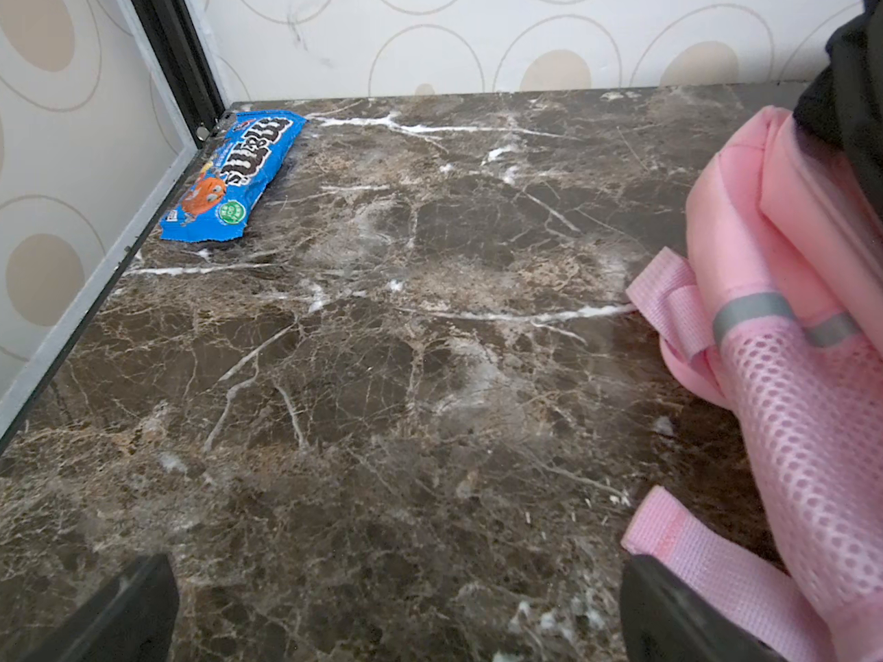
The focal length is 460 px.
Q1. For the next grasp on the strap, shift left or shift right?
A. left B. right
A1. B

Q2. what sideways move puts the gripper in line with the candy packet?
A. right 0.105 metres B. left 0.105 metres
A2. B

Q3. How far is it, along the gripper's heading, from the fingertips to the strap?
A. 0.207 metres B. 0.122 metres C. 0.072 metres D. 0.042 metres
A3. D

Q4. How far forward is the candy packet, measured from the fingertips along where the gripper points?
A. 0.118 metres B. 0.244 metres
A4. B

